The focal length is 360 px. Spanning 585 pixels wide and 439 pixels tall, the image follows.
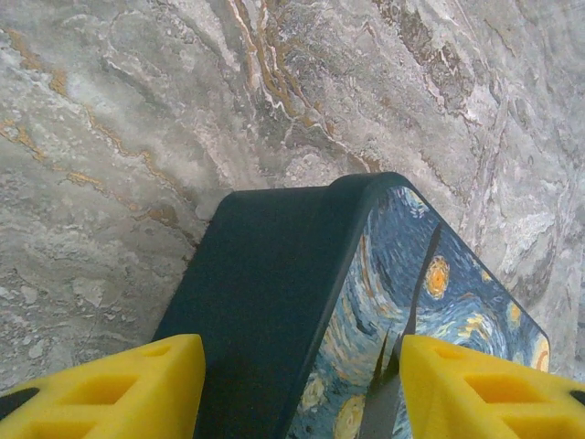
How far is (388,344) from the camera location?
0.09 meters

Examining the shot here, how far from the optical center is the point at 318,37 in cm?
17.1

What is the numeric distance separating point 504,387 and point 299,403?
0.04m

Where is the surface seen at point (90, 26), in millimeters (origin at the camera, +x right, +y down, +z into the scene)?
(-63, -60, 111)

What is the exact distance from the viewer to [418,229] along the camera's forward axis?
0.321ft

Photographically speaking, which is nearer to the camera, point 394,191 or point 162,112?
point 394,191

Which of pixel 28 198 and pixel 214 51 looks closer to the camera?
pixel 28 198

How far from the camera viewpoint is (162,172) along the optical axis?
0.13 m

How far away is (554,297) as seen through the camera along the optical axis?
0.44 meters

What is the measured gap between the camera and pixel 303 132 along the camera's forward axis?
0.17 m

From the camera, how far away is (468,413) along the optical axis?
2.28 inches

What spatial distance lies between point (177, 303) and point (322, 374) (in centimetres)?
6.7

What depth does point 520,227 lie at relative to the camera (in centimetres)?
35.3

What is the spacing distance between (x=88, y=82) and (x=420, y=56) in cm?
19.5

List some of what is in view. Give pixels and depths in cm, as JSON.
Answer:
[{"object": "table", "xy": [137, 119], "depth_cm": 12.1}, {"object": "box", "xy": [265, 274], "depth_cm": 9.9}]

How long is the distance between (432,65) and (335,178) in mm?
120

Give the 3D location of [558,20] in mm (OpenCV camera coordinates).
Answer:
(290, -215, 384)

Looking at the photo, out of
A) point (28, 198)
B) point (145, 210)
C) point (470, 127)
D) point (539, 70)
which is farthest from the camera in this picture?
point (539, 70)
